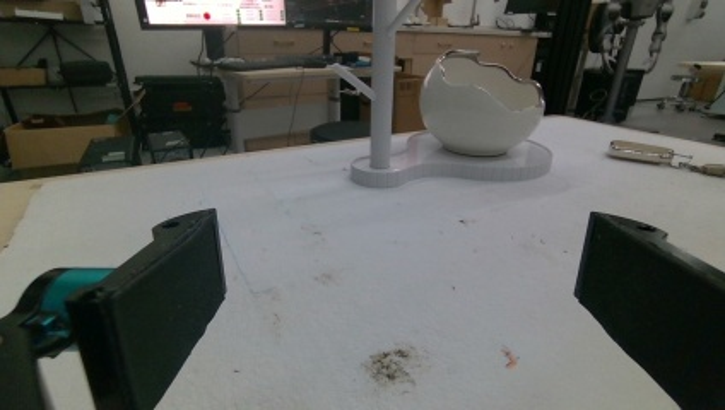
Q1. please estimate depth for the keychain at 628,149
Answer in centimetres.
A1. 46.3 cm

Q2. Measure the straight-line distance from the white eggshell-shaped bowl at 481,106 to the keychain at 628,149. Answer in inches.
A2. 9.5 in

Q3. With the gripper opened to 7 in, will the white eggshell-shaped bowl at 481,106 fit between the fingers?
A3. yep

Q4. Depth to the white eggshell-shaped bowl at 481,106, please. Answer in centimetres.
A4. 36.4 cm

